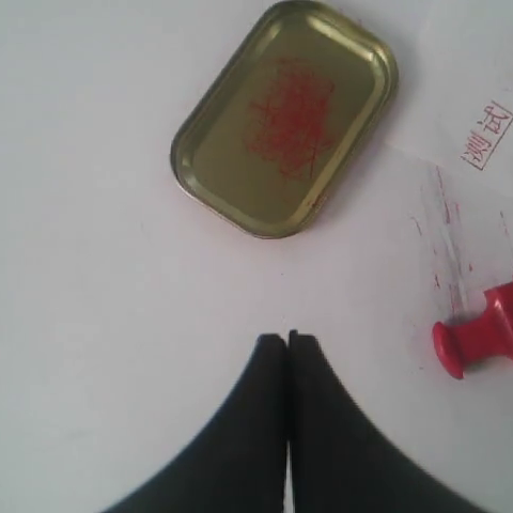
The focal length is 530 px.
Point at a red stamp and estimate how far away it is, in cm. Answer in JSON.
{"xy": [484, 138], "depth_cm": 29.8}
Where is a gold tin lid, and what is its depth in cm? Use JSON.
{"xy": [261, 152], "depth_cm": 28.6}
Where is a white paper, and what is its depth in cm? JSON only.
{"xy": [498, 91], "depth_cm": 30.6}
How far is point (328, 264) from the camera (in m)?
0.273
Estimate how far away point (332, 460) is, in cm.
7.0
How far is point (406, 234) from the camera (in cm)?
28.0
